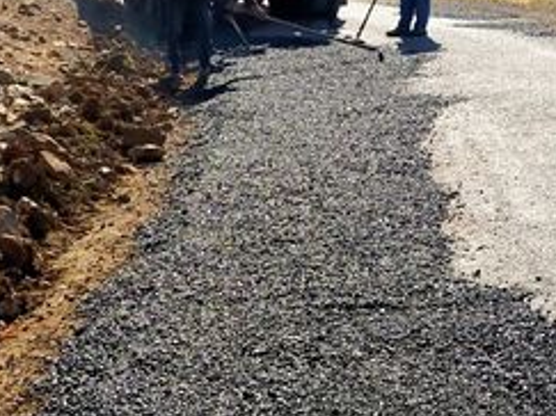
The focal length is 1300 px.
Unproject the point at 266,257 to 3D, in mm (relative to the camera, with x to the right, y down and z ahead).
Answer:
(-73, 309, 8178)

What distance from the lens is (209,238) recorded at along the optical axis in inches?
341

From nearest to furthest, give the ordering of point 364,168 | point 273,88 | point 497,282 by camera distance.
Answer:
point 497,282
point 364,168
point 273,88

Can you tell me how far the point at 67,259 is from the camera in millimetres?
8703

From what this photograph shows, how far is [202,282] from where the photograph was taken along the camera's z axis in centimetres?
783

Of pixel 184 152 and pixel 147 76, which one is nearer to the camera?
pixel 184 152

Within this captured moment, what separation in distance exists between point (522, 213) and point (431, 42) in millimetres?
7216

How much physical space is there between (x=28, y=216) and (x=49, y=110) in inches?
103

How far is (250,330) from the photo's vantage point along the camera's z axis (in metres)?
7.01

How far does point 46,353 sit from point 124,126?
4812 mm

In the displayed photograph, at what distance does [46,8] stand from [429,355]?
11.2 m

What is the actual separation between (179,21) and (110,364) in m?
7.82

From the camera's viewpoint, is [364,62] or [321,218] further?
[364,62]

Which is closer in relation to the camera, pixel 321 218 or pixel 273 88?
pixel 321 218

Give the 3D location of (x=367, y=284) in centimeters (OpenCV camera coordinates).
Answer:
(51, 45, 758)

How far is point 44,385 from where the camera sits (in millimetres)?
6541

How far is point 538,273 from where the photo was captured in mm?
7702

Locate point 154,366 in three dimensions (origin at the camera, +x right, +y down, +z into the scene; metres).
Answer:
(-0.63, 0.82, 6.63)

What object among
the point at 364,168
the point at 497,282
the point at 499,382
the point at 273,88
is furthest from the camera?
the point at 273,88

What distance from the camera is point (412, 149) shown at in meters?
10.5

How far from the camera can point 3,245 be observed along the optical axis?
8.44 metres

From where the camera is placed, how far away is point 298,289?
757 centimetres

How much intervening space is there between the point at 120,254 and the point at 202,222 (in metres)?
0.70
